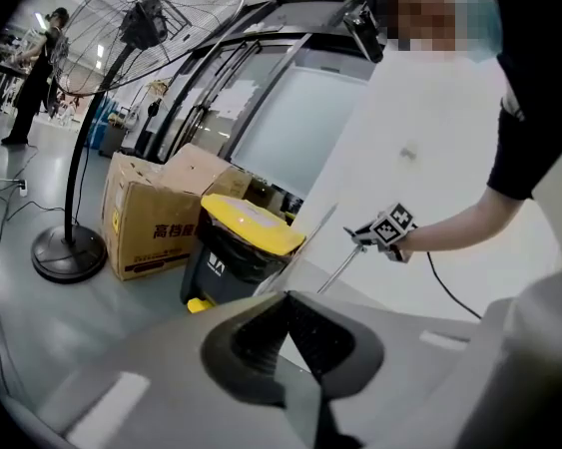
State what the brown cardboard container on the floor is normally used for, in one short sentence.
It is normally used for packing, storing or shipping goods.
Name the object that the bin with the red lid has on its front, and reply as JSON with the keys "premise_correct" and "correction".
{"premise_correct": false, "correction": "The bin's lid is yellow, not red; its front has a white symbol or marking."}
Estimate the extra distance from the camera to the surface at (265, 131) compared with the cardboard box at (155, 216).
About 67.0 cm.
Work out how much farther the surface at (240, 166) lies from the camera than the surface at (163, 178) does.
About 68.3 cm.
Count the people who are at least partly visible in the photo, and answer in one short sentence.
Two people are at least partly visible.
